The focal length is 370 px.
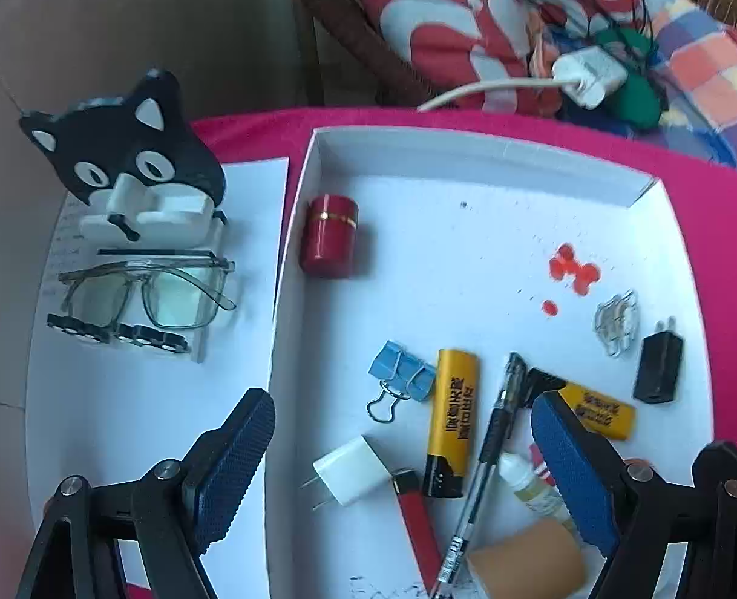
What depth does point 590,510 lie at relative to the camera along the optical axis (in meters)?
0.066

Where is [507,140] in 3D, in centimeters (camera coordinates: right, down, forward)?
(8.7, -10.2, 21.2)

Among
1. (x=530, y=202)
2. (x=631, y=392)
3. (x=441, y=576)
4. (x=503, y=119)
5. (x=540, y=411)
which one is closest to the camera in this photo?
(x=540, y=411)

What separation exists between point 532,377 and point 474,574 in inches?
4.41

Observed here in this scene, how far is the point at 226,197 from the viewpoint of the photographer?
239 mm

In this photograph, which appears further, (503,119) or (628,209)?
(503,119)

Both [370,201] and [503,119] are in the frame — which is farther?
[503,119]

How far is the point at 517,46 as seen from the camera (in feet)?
0.811

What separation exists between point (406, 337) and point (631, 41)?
599 mm

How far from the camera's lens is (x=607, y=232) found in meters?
0.234

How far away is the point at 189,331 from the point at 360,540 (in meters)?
0.150

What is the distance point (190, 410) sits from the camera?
0.193 m

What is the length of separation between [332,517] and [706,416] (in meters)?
0.235

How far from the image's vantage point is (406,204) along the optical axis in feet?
0.779

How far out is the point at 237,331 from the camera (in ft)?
0.685

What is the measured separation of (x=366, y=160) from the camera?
0.759ft

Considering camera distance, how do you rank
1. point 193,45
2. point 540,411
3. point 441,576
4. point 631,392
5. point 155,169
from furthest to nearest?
point 193,45 → point 631,392 → point 155,169 → point 441,576 → point 540,411

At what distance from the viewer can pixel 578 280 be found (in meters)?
0.221

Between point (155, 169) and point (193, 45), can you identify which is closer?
point (155, 169)

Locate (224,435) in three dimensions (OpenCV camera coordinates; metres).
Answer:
(-0.038, 0.035, 0.088)

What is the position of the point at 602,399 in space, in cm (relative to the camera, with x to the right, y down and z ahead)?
(13.6, 5.9, 18.2)

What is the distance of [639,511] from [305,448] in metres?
0.162

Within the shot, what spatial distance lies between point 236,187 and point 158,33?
0.295 meters
